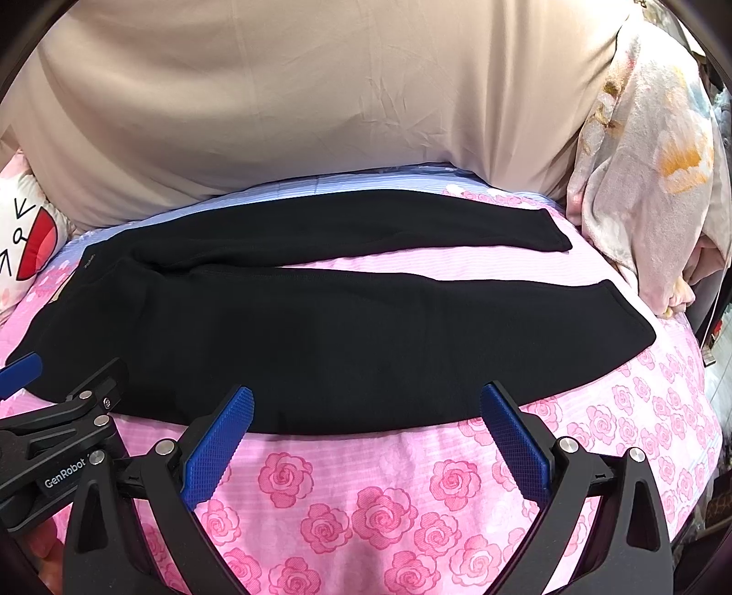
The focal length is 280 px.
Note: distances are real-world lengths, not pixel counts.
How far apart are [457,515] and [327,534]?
81 millimetres

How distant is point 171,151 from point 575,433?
64.7 centimetres

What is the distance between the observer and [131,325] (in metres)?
0.235

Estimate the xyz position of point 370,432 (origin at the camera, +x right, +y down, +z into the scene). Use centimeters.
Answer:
(0.4, 8.6, 18.2)

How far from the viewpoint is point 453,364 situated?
0.713ft

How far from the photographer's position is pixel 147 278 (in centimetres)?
27.7

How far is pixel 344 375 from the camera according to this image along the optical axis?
208mm

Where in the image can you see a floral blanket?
(650,183)

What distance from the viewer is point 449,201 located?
0.414m

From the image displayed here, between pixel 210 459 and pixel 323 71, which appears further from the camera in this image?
pixel 323 71

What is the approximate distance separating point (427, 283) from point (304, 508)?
0.225 metres

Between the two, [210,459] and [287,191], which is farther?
[287,191]

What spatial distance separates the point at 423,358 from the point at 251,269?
20.4cm

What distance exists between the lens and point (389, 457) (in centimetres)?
16.9

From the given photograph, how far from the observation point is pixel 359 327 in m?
0.241

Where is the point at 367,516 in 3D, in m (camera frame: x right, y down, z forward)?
(0.002, 0.127, 0.139)

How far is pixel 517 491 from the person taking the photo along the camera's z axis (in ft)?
0.469

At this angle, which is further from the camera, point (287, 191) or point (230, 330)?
point (287, 191)
